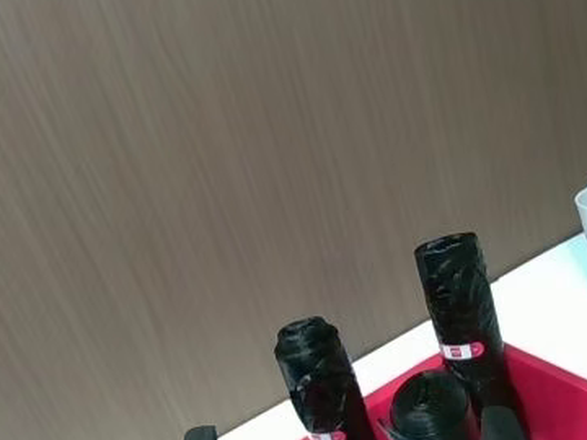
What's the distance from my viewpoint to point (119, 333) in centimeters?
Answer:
55.1 centimetres
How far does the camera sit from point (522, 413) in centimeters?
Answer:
45.7 centimetres
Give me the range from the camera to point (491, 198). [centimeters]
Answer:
69.2 centimetres
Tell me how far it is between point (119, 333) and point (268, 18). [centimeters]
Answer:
29.7 centimetres
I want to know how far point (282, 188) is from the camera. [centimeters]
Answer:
59.0 centimetres
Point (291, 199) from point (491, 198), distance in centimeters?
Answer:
23.9 centimetres
